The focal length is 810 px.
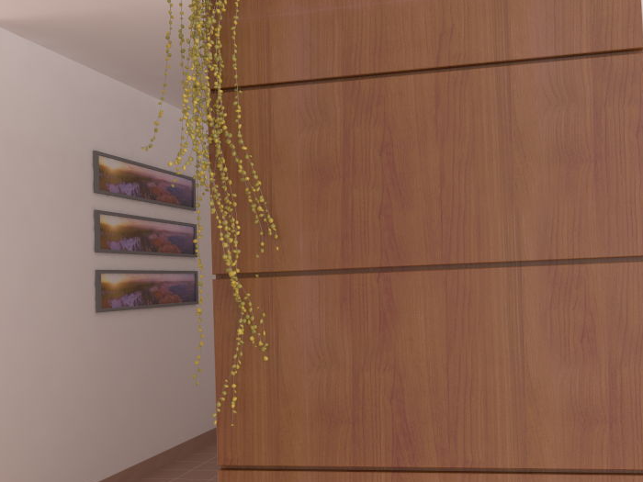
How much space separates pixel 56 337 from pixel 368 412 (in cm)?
315

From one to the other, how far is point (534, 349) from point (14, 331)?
3.17 metres

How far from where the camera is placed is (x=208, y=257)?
640cm

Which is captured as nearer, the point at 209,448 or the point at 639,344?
the point at 639,344

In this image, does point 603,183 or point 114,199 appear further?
point 114,199

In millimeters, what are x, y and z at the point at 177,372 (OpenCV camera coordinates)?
(-1006, 921, 5790)

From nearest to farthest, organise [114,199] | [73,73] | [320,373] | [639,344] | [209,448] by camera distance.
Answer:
1. [639,344]
2. [320,373]
3. [73,73]
4. [114,199]
5. [209,448]

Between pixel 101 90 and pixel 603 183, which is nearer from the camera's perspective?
pixel 603 183

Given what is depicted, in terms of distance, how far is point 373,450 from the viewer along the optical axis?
1.64 metres

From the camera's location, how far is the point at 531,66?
159 cm

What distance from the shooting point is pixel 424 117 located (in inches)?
64.5

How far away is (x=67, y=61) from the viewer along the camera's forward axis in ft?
15.2

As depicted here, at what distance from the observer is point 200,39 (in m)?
1.78

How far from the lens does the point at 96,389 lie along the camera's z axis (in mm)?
4771

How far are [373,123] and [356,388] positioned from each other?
0.54m

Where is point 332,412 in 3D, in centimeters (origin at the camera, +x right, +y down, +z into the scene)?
(2, 35, 166)

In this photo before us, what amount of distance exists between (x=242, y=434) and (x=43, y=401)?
9.48ft

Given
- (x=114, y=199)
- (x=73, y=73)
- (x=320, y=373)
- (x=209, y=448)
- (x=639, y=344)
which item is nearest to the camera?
(x=639, y=344)

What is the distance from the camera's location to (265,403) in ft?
5.59

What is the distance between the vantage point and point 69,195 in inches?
181

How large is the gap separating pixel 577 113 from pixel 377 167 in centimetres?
41

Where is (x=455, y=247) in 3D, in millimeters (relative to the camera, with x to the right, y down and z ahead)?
(266, 13, 1612)

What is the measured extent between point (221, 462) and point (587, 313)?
0.81m
